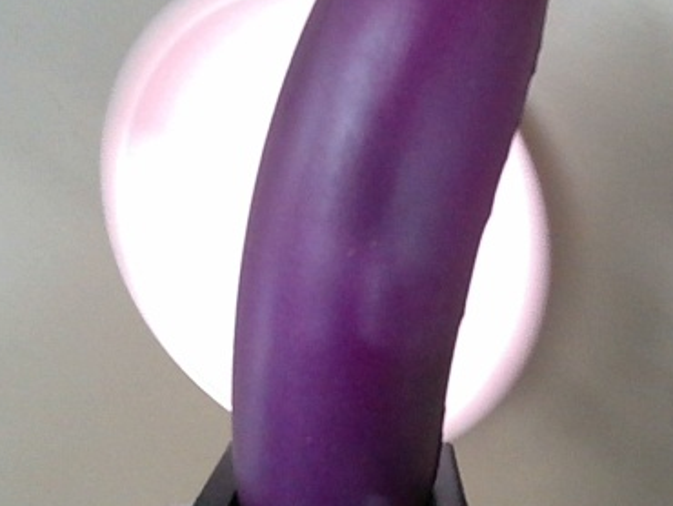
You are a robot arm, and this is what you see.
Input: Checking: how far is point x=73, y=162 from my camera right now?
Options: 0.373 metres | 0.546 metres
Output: 0.373 metres
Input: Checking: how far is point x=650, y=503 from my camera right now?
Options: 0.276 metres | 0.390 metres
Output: 0.276 metres
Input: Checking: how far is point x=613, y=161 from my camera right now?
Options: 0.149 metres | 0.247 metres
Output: 0.247 metres
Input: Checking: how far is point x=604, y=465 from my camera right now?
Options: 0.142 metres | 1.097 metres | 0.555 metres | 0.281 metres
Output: 0.281 metres
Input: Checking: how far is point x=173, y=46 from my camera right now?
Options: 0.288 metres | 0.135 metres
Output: 0.288 metres
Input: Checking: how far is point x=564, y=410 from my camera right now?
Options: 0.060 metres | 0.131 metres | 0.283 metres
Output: 0.283 metres
